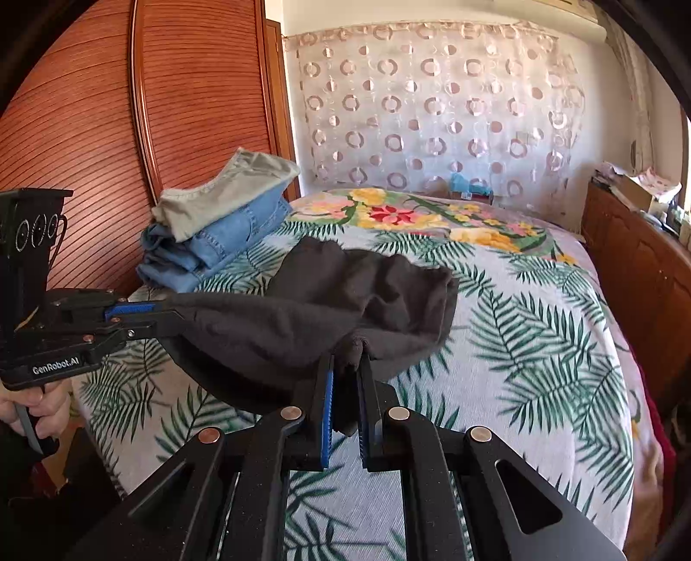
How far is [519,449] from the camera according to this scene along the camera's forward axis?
148 millimetres

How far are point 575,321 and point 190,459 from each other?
35.9 cm

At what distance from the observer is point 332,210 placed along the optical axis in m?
1.262

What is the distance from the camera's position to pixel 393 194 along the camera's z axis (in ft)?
4.629

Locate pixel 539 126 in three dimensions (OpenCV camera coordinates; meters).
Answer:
(1.326, -1.176, 1.217)

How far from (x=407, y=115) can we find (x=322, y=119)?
2.283 ft

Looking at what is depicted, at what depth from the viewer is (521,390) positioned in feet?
0.612

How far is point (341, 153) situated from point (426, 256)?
199.5cm

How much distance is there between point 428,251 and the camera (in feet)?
1.226

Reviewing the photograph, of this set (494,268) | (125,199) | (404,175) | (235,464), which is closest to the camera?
(235,464)

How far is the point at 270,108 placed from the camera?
1072mm

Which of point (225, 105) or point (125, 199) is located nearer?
point (125, 199)

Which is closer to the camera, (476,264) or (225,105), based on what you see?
(476,264)

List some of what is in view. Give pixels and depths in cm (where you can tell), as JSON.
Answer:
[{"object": "wooden headboard", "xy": [87, 129]}, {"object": "bedspread", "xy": [539, 324], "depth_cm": 24.1}, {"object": "pants", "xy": [345, 297]}]

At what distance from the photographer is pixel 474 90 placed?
1.302 metres

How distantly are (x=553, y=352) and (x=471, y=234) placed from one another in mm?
954

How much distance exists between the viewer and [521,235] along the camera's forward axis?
1.020m

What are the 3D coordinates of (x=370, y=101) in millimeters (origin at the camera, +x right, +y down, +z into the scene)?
(202, -1474, 1648)
